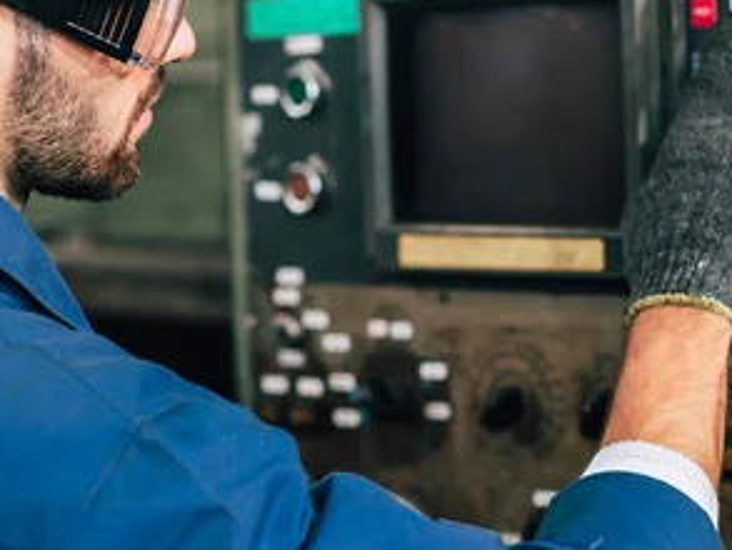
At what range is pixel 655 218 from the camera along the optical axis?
58.6 inches

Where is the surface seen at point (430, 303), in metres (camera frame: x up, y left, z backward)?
(-0.03, -0.07, -1.83)

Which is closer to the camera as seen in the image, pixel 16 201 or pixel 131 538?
pixel 131 538

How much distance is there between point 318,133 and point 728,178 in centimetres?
53

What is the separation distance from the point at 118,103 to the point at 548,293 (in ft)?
1.99

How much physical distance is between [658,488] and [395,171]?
64 cm

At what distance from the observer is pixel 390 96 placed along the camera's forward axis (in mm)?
1820

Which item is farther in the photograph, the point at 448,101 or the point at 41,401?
the point at 448,101

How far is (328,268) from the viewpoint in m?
1.89

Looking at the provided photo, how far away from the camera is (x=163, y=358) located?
152 inches

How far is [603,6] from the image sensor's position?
1.69m

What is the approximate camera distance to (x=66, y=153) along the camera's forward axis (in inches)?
50.4

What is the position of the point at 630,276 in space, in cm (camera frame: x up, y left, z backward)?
(0, -22, -151)

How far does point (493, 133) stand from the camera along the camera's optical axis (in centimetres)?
178

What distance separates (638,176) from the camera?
5.41 ft

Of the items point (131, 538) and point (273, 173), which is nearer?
point (131, 538)

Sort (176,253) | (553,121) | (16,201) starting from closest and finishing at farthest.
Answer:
(16,201) → (553,121) → (176,253)

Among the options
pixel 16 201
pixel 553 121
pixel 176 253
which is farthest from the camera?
pixel 176 253

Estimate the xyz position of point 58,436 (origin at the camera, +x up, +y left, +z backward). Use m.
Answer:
(-0.10, 0.19, -1.09)

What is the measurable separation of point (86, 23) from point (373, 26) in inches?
23.7

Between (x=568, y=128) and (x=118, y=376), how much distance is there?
722mm

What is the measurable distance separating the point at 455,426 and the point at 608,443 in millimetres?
511

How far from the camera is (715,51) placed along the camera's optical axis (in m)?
1.58
